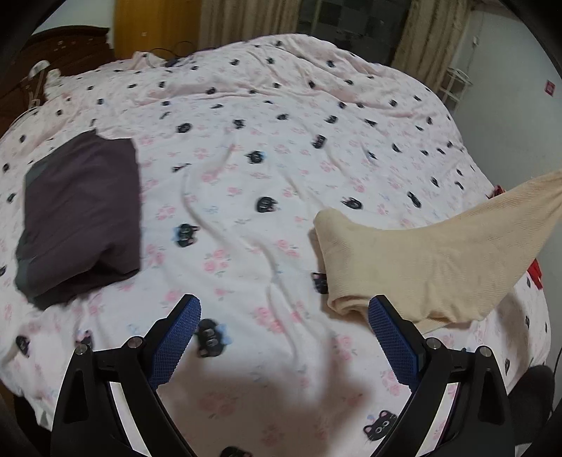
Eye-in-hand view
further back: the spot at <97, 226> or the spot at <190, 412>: The spot at <97, 226>
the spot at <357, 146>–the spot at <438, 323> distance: 36 centimeters
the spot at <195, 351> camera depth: 15 centimeters
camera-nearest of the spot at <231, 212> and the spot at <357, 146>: The spot at <231, 212>
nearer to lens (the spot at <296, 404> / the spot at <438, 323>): The spot at <296, 404>
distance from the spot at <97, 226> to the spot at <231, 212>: 15 centimeters
